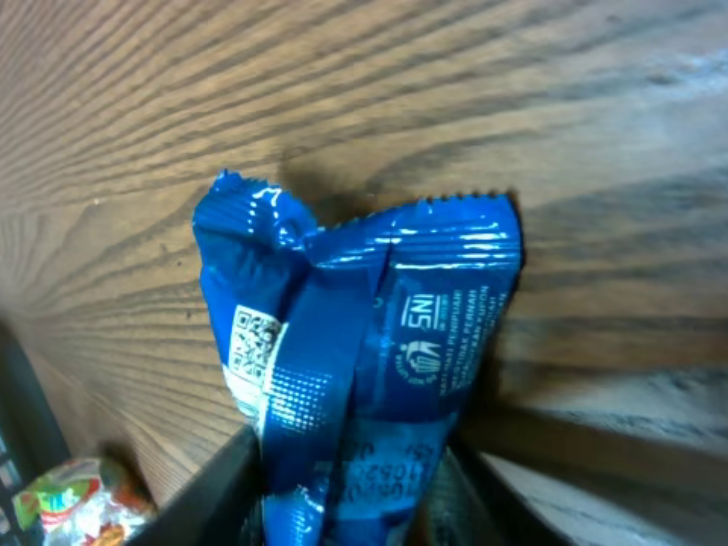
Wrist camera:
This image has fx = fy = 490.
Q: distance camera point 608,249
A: 2.7 inches
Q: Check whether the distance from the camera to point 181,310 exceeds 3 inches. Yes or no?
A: yes
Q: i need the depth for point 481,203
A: 3.1 inches
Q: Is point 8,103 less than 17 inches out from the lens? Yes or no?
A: yes
